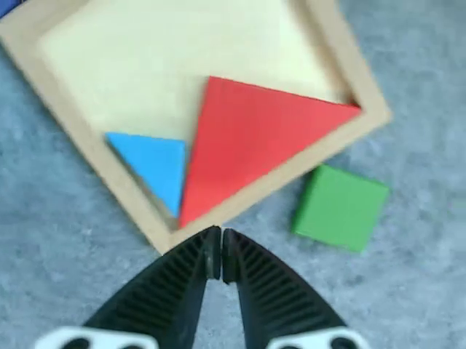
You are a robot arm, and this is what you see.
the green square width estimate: 37 millimeters
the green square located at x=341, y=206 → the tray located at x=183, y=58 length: 97 millimeters
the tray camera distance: 142 millimeters
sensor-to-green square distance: 152 millimeters
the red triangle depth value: 143 millimeters
